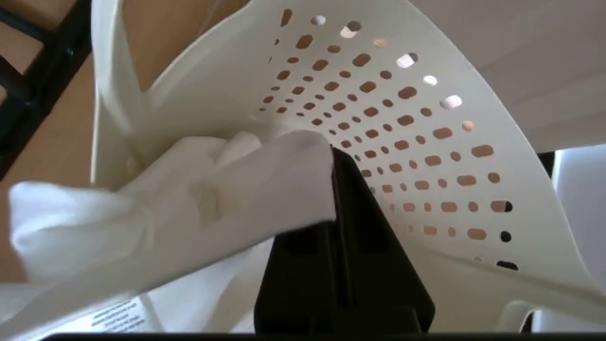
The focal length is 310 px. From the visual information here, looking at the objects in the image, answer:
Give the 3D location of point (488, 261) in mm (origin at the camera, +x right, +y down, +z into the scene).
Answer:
(227, 112, 371)

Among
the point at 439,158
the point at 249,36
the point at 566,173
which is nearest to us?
the point at 249,36

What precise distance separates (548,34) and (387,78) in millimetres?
334

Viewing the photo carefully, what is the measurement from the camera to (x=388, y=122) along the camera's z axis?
17.21 inches

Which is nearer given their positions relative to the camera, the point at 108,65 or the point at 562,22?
the point at 108,65

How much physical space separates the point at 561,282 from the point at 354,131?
0.31 m

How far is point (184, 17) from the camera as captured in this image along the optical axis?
0.52 meters

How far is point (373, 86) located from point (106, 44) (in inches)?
12.79

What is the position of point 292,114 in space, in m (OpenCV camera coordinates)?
(-0.014, -0.089, 0.494)

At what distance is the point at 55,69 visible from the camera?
1.367 feet

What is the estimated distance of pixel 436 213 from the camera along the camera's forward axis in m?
0.44

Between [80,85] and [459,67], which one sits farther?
[80,85]

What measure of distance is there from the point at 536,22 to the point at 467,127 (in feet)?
0.91

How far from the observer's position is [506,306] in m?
0.33

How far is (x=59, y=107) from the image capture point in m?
0.43

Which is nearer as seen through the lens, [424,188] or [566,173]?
[424,188]

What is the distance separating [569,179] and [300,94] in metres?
0.70

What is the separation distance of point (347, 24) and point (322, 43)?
3.6cm

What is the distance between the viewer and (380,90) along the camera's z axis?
39.7 centimetres

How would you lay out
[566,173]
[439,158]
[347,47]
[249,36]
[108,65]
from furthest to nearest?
[566,173], [439,158], [347,47], [249,36], [108,65]

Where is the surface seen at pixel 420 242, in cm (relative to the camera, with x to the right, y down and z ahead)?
(17.6, 10.7, 45.1)

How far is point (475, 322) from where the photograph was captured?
33.6 cm

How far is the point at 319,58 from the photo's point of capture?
362 mm
